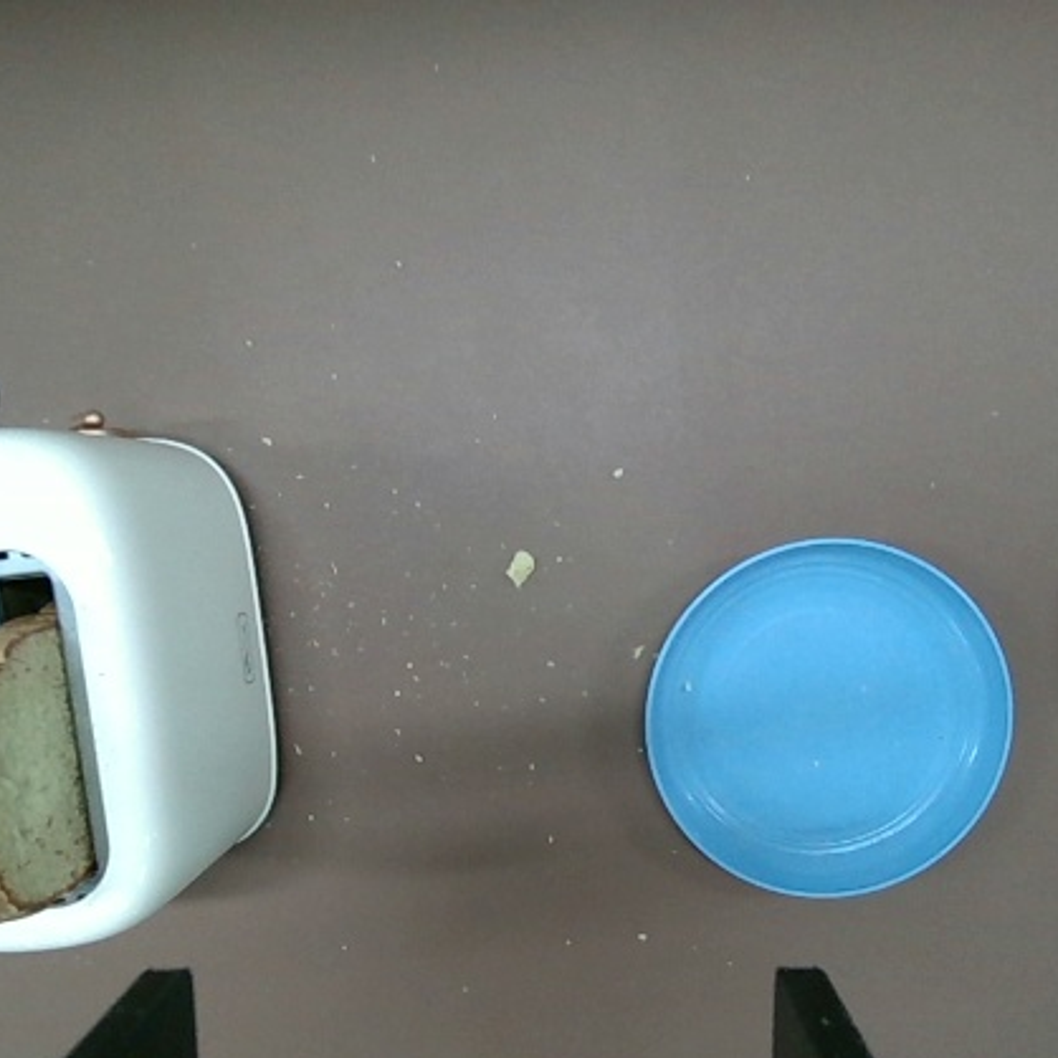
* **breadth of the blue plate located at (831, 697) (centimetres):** 20
